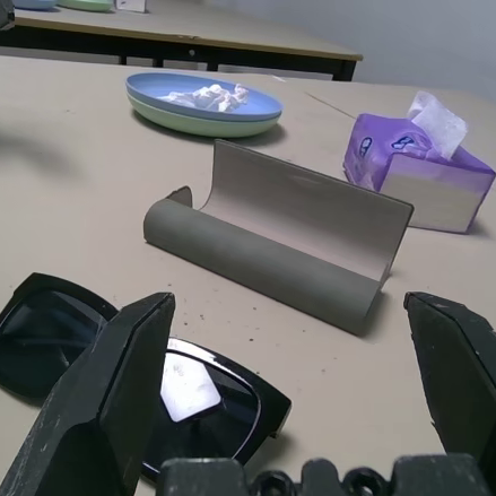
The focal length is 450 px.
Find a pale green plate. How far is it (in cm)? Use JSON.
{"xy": [200, 127], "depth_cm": 47.3}
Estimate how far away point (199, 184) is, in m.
0.387
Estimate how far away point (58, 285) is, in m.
0.212
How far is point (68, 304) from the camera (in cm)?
20.4
